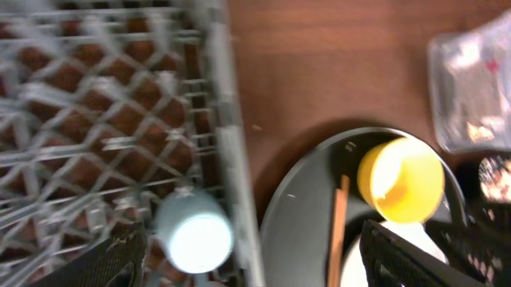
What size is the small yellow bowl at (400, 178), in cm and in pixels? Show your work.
Physical size ≈ 12.1 cm
Edges: (358, 180), (444, 180)
Size in pixels = 444 − 358 = 86 px
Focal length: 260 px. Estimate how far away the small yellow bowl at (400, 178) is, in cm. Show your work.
Distance from the camera = focal length × physical size / size in pixels = 260 × 12.1 / 86 = 36.6 cm
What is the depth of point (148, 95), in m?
0.306
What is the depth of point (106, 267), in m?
0.070
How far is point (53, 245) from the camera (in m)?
0.280
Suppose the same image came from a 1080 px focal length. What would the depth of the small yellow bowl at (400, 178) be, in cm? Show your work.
Distance from the camera = focal length × physical size / size in pixels = 1080 × 12.1 / 86 = 152.0 cm
